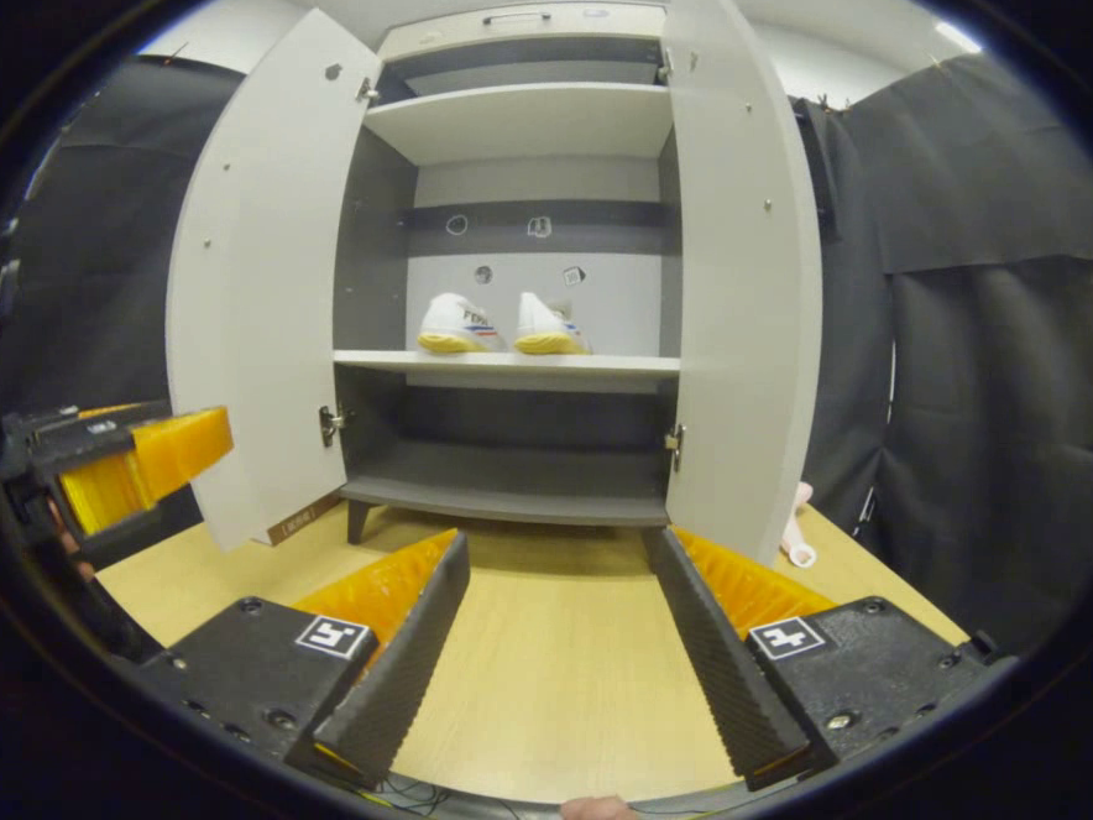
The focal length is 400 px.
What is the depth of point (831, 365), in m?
0.90
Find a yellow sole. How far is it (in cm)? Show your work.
Position in the image: (542, 345)
Opposite edges: (516, 343), (580, 343)
Apparent span = 580 - 516 = 64 px
Physical span ≈ 7.5 cm
Depth = focal length · physical span / apparent span = 400 · 7.5 / 64 = 46.9 cm
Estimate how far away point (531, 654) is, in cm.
32.4
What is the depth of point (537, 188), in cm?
70.2
